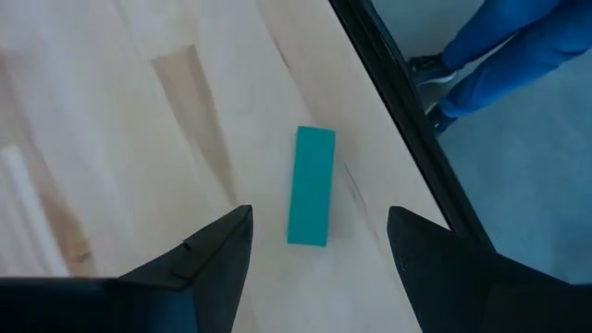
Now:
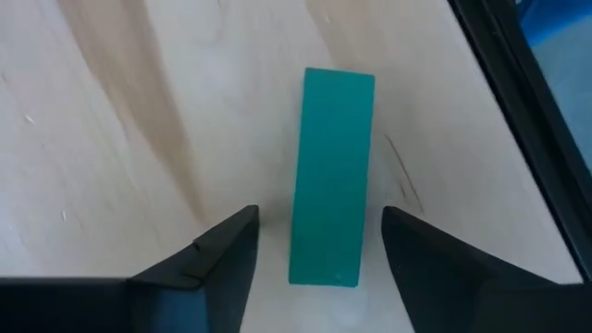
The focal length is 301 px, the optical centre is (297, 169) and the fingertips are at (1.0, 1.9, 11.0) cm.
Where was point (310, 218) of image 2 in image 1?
[299, 205]
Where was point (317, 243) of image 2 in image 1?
[304, 220]
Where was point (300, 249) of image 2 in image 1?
[294, 222]
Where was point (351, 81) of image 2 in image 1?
[322, 133]
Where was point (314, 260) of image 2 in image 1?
[301, 230]
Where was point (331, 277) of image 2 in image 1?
[311, 241]
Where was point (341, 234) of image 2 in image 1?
[317, 216]
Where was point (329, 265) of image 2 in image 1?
[310, 234]
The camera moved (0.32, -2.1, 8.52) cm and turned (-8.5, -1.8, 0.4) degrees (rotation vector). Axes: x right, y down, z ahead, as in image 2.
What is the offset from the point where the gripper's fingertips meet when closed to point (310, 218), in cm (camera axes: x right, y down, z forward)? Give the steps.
In image 1: (299, 205)
Lens distortion: small
Without the rotation = (299, 205) rotated by (8.5, 1.8, -0.4) degrees = (309, 160)
Parallax in y = 160 - 218 = -58 px
Pixels from centre = 160 - 169 = -9 px
Depth = (focal length * move down - pixels from centre * move ahead) / parallax = (301 * (-2.1) - (-9) * 8.52) / (-58) = (-632.1 - (-76.68)) / (-58) = -555.42 / (-58) = 9.6 cm
Right of the camera = (x - centre x) * depth / focal length = (310 - 297) * 9.6 / 301 = 0.4 cm
Down from the camera = (y - centre y) * depth / focal length = (218 - 169) * 9.6 / 301 = 1.6 cm
From the fingertips = (right, down, depth) - fingertips = (0.4, 1.6, 9.6) - (1.0, 1.9, 11.0) = (-0.6, -0.3, -1.4) cm
Between the fingers? yes
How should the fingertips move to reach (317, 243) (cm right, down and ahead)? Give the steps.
In image 1: (304, 220)
Lens distortion: small
Without the rotation = (304, 220) rotated by (8.5, 1.8, -0.4) degrees = (314, 175)
Parallax in y = 175 - 243 = -68 px
Pixels from centre = 175 - 169 = 6 px
Depth = (focal length * move down - pixels from centre * move ahead) / parallax = (301 * (-2.1) - 6 * 8.52) / (-68) = (-632.1 - 51.12) / (-68) = -683.22 / (-68) = 10.0 cm
Right of the camera = (x - centre x) * depth / focal length = (317 - 297) * 10.0 / 301 = 0.7 cm
Down from the camera = (y - centre y) * depth / focal length = (243 - 169) * 10.0 / 301 = 2.5 cm
From the fingertips = (right, down, depth) - fingertips = (0.7, 2.5, 10.0) - (1.0, 1.9, 11.0) = (-0.3, 0.6, -1.0) cm
Between the fingers? yes
